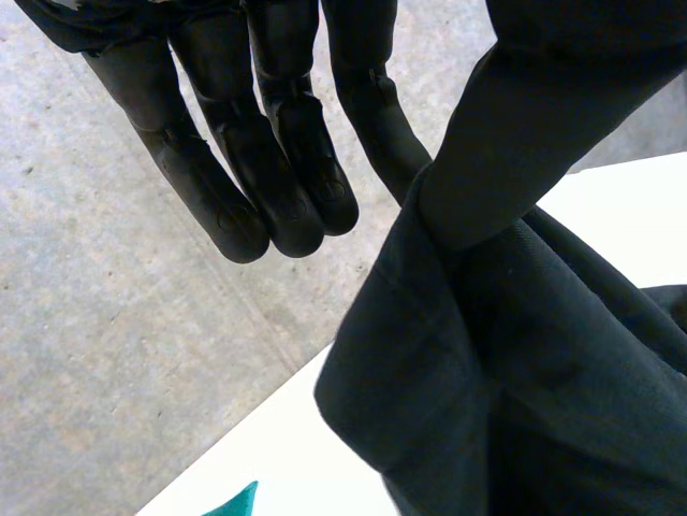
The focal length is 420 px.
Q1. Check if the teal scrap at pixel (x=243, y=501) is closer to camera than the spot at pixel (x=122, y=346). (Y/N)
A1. Y

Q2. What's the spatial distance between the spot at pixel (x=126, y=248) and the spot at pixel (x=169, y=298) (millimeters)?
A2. 99 millimetres

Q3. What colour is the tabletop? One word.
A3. White

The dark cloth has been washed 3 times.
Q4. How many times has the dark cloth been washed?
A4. 3 times

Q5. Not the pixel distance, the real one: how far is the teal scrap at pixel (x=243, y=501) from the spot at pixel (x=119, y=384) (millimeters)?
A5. 268 millimetres

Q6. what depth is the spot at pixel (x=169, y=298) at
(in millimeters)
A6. 667 millimetres

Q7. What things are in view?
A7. A black robotic hand holding dark fabric, a white surface, a bit of something teal, and a grey floor.

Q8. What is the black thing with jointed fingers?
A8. It is a robotic hand.

